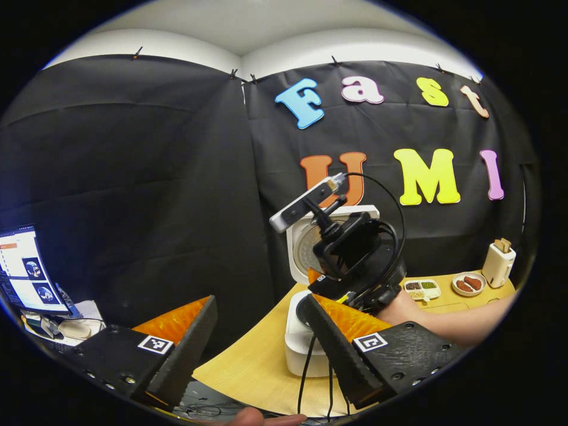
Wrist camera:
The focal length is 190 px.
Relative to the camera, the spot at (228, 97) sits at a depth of 79 cm.
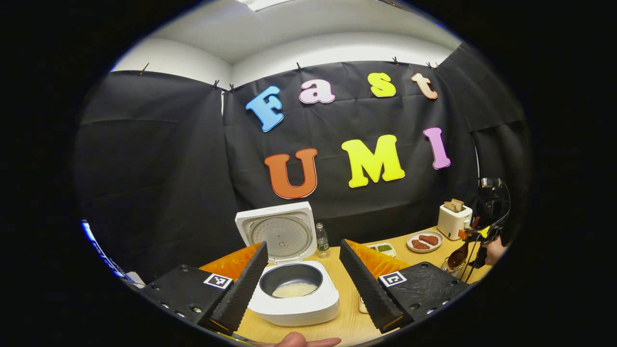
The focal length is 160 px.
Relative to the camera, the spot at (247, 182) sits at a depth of 89 cm.
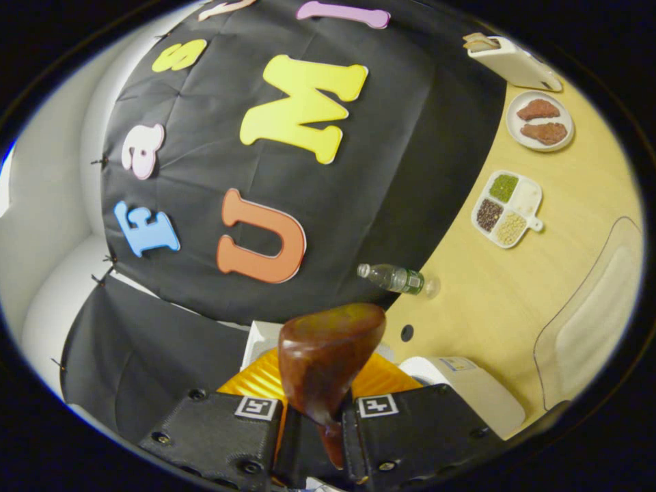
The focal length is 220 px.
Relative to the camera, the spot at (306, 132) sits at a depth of 53 cm.
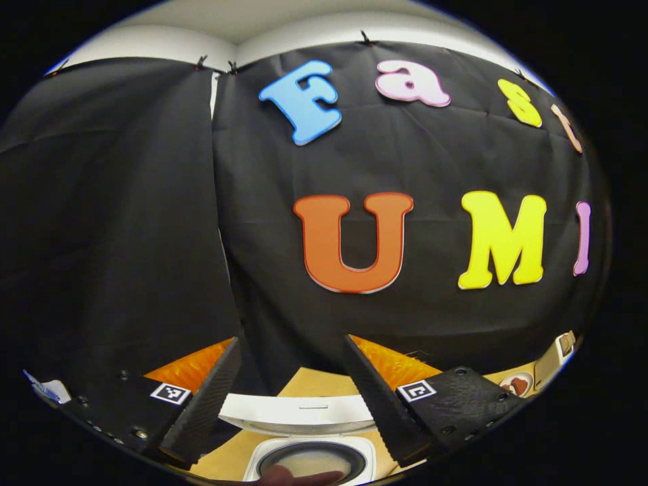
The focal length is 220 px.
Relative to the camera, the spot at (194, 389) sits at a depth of 6 cm.
